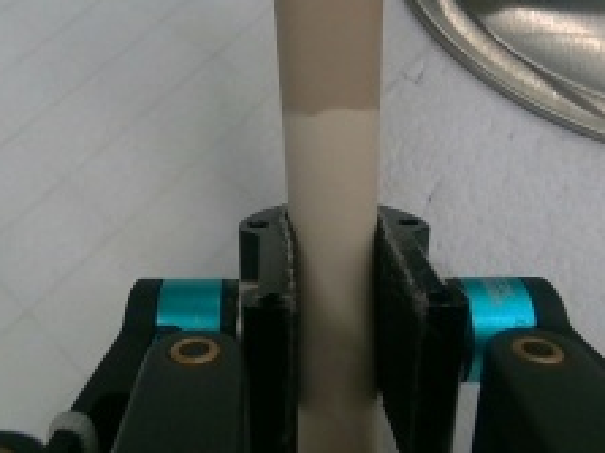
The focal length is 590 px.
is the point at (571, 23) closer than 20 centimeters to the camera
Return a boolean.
true
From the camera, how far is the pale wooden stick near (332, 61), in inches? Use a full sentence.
Seen from the camera, the pale wooden stick near (332, 61) lies at a depth of 3.1 inches.
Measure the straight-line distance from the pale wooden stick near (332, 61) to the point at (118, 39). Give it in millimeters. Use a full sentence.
The vector from the pale wooden stick near (332, 61) to the point at (118, 39) has a length of 91 millimeters.
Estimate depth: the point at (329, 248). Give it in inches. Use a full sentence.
The z-distance from the camera to the point at (329, 248) is 3.4 inches.
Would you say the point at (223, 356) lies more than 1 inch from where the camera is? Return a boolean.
true
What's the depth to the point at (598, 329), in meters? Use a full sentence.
In camera coordinates, the point at (598, 329) has a depth of 0.109 meters.
